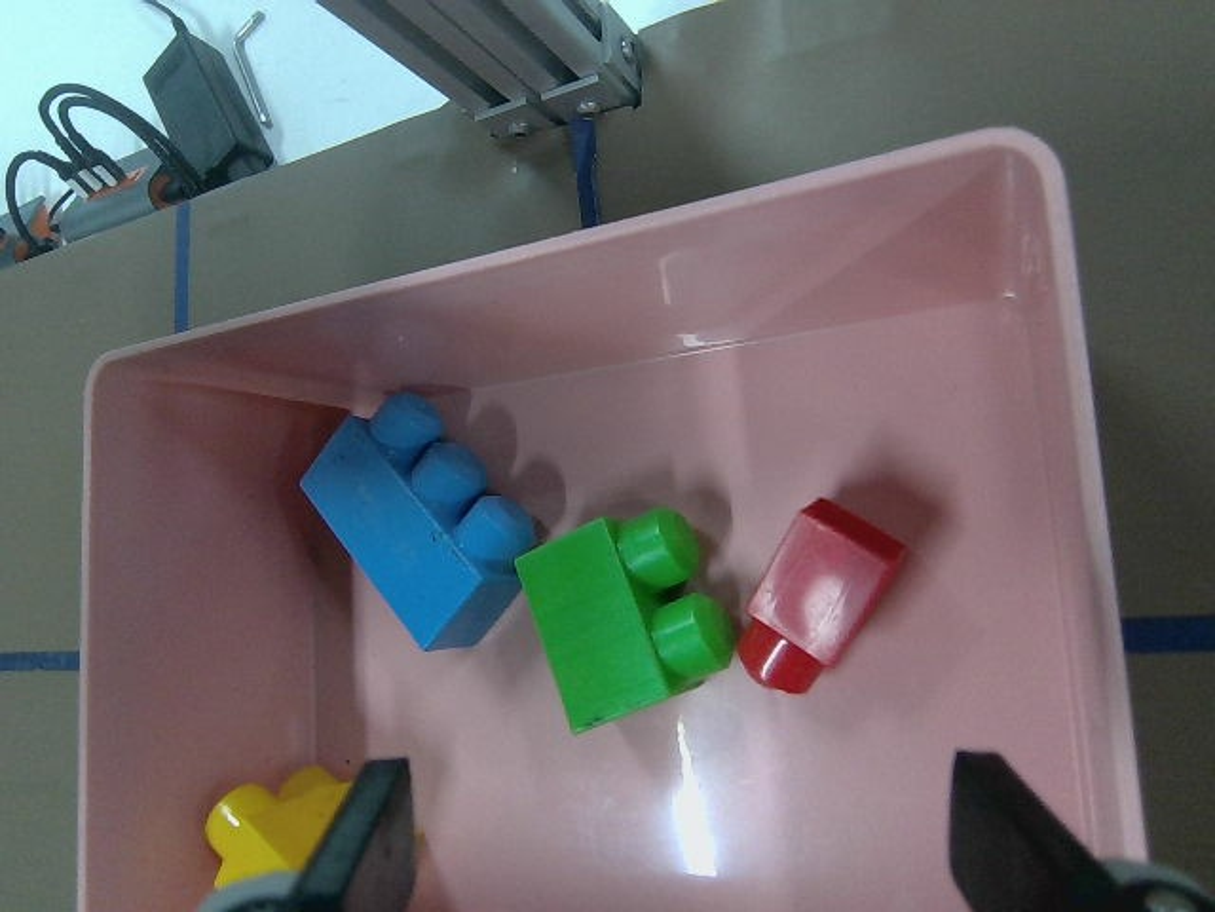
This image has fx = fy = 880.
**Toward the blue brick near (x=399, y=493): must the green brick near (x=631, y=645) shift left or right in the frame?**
Left

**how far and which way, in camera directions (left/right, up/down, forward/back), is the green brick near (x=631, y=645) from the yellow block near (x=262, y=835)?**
5.3in right, 3.0in up, 1.3in back

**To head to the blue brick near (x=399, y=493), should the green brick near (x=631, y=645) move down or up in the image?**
Up

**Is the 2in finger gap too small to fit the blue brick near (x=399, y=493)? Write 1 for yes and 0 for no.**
1

